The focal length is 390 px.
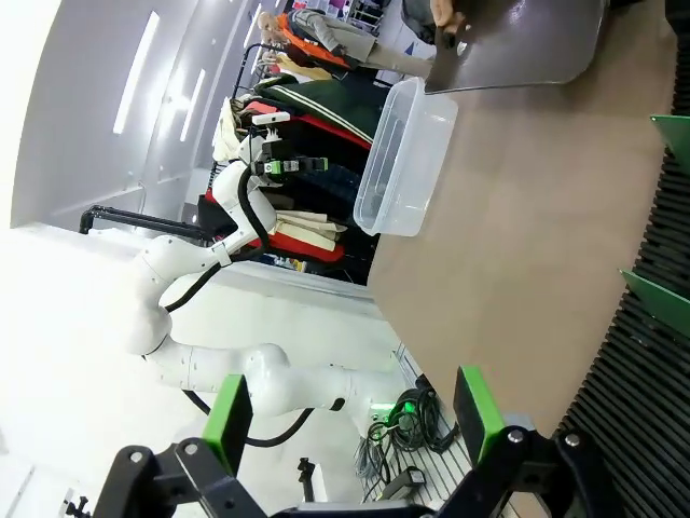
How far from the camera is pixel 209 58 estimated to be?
16.115ft

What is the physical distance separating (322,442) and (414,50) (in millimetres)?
4306

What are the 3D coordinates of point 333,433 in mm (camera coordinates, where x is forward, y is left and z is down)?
(2102, 68, 955)

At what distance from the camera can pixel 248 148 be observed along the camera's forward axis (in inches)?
30.42

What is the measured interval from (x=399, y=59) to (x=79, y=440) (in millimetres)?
3887

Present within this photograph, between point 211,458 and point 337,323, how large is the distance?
79.01 inches

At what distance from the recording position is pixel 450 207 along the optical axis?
67.6 cm

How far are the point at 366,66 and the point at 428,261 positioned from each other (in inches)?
116.51

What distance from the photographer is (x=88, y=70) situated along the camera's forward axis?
192.7cm

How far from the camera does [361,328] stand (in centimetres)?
211.5

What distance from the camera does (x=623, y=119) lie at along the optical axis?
0.314 metres

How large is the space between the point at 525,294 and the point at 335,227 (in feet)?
5.551

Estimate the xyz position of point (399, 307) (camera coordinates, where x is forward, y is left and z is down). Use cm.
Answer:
(80.2, -11.2, 8.2)

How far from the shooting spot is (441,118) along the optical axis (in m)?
0.695

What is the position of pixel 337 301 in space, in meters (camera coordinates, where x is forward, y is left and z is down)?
(2.175, 0.042, 0.191)

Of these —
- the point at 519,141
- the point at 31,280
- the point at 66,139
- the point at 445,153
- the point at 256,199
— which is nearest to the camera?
the point at 519,141

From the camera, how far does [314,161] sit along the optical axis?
0.736 m

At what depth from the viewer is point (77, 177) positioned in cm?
230.4

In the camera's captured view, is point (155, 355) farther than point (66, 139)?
No

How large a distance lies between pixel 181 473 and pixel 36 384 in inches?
105.80

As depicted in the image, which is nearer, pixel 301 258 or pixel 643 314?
pixel 643 314

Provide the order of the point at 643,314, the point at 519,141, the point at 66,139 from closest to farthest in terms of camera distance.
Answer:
1. the point at 643,314
2. the point at 519,141
3. the point at 66,139

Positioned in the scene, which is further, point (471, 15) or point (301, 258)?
point (301, 258)
